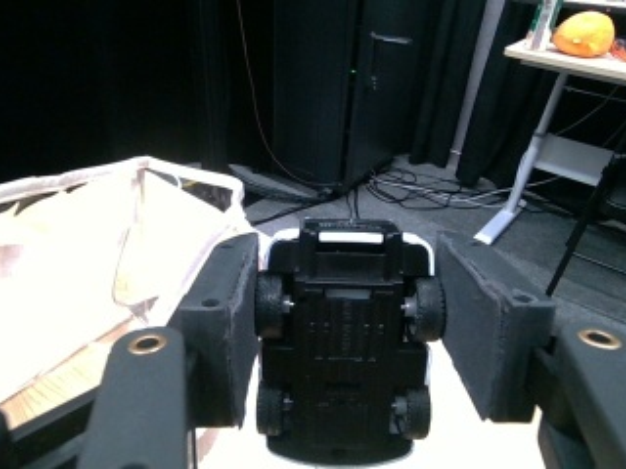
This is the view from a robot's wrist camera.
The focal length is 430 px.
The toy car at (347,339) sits 9.4 cm from the camera.
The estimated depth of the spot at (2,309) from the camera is 32.5 cm.
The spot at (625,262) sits 161.2 cm from the camera.
